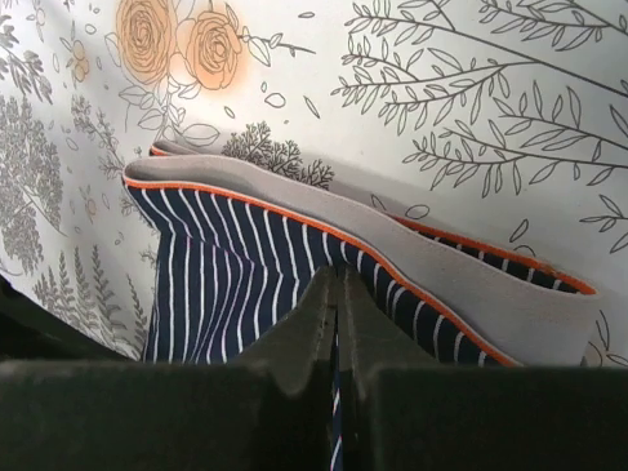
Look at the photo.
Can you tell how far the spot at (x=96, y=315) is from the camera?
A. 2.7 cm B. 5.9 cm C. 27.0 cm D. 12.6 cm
C
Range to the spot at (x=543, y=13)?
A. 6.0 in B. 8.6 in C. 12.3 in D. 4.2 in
D
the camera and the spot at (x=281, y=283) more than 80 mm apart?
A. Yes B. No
A
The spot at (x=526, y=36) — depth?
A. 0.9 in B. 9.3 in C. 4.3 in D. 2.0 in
C
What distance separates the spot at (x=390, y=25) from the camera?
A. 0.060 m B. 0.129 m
B
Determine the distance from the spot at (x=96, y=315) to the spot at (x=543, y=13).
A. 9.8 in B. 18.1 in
A
